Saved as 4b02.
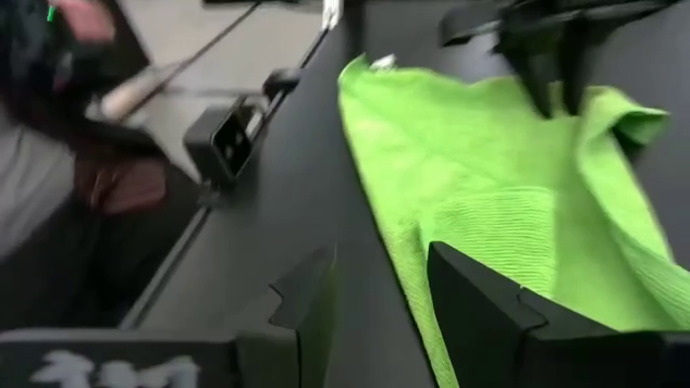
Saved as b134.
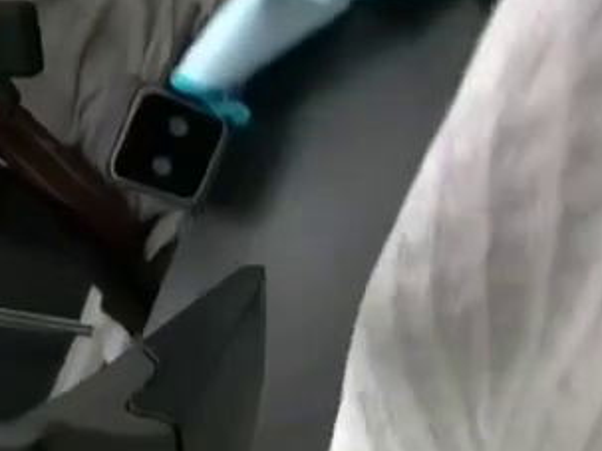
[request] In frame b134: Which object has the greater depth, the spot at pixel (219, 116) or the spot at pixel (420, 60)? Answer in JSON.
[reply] {"estimate": "spot at pixel (219, 116)"}
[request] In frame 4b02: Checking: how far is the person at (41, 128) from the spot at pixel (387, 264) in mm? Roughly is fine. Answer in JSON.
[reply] {"estimate_mm": 707}
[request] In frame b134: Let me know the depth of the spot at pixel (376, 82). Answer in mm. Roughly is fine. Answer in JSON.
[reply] {"estimate_mm": 224}
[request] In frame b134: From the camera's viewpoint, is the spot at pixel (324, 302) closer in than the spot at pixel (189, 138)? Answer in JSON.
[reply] {"estimate": true}
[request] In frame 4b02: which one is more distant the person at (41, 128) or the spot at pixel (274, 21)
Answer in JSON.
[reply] {"estimate": "spot at pixel (274, 21)"}
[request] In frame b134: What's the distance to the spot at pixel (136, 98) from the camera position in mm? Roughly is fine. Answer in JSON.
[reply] {"estimate_mm": 272}
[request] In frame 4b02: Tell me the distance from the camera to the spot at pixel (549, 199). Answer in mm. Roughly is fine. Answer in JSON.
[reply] {"estimate_mm": 208}
